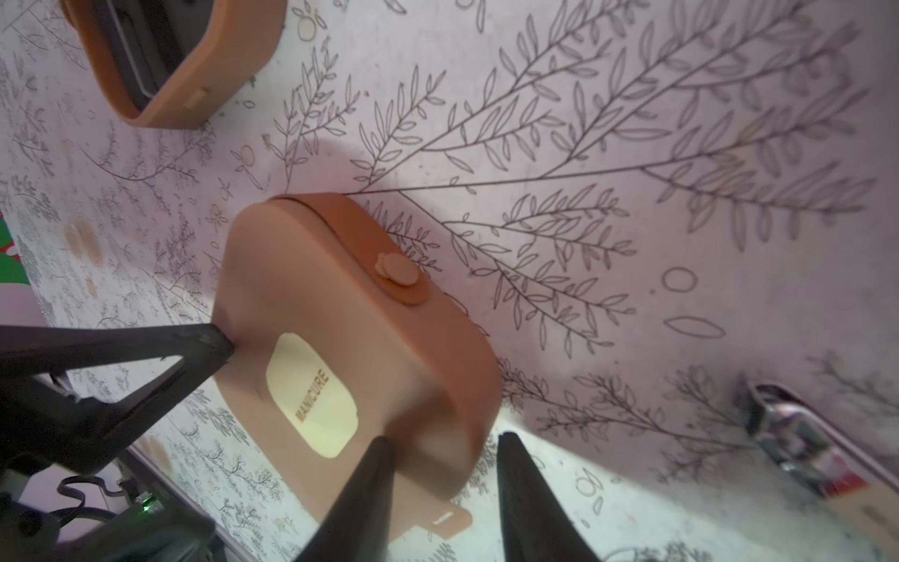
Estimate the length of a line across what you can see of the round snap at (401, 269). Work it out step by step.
True span ≈ 1.3 cm
Opposite edges: (377, 259), (418, 277)
Span in the image = √((418 − 377)² + (277 − 259)²) = 45 px
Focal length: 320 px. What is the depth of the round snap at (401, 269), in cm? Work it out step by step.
Distance = focal length × true span / span in the image = 320 × 1.3 / 45 = 9.2 cm
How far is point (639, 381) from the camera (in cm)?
8.4
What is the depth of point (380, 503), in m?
0.077
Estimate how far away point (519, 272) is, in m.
0.091
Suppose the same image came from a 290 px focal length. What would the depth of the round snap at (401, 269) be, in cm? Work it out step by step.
Distance = focal length × true span / span in the image = 290 × 1.3 / 45 = 8.4 cm
